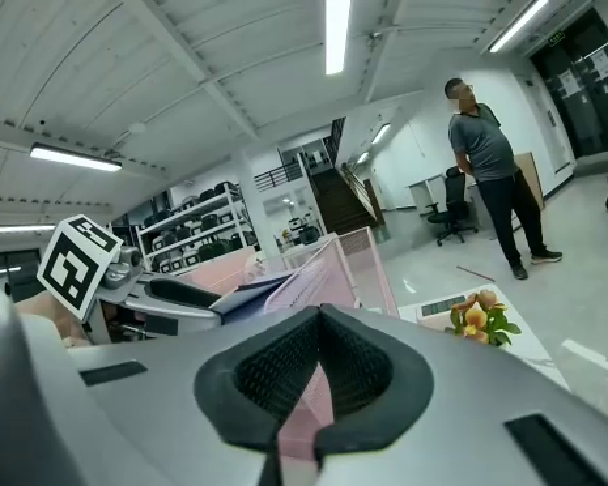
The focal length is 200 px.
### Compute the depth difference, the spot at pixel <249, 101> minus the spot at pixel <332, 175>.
Roughly -7.7 ft.

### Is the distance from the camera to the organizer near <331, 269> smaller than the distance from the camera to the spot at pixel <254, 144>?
Yes.

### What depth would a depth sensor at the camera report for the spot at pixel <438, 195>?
Roughly 10.9 ft.

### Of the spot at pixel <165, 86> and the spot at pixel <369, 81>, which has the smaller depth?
The spot at pixel <165, 86>.

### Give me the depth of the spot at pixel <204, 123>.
Roughly 7.6 ft.

